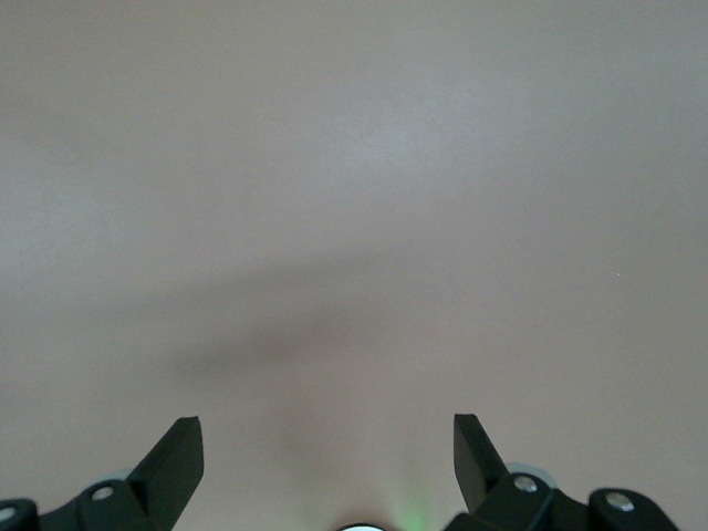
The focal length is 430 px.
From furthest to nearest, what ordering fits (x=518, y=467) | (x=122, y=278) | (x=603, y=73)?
1. (x=518, y=467)
2. (x=122, y=278)
3. (x=603, y=73)

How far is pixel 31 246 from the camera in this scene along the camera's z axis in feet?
2.099

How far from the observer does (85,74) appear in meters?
0.597

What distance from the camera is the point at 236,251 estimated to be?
2.103ft

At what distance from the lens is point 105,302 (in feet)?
2.147

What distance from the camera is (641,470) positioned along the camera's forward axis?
2.312 feet

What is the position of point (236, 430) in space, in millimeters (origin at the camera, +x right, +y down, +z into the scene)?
(-196, 266, 692)

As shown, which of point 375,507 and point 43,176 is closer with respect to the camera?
point 43,176

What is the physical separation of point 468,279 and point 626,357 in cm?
28.6

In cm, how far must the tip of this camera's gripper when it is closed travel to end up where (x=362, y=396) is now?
53.9

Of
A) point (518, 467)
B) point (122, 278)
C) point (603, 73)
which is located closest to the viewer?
point (603, 73)

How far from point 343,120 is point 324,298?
0.860 feet

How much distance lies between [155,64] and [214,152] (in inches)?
5.58

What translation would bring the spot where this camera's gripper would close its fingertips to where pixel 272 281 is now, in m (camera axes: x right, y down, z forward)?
(-0.117, -0.038, 0.486)

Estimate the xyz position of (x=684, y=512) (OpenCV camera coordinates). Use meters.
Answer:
(0.552, 0.414, 0.718)

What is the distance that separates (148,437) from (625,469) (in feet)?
2.589

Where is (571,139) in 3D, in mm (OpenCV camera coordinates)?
(308, -183, 610)

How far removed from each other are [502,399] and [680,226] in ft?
1.225

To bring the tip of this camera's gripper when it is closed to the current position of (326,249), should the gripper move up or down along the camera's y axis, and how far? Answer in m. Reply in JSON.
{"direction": "up", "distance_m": 0.086}

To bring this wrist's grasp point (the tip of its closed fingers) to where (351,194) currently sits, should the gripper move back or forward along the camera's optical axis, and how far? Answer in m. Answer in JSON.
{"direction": "forward", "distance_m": 0.462}

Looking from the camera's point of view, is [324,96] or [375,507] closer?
[324,96]

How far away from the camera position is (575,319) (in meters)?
0.658

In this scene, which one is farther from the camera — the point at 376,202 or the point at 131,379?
the point at 131,379

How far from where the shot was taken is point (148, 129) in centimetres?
61.0

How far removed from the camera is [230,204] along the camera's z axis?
2.062ft

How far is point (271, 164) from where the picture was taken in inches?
24.34

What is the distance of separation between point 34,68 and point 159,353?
0.445 metres
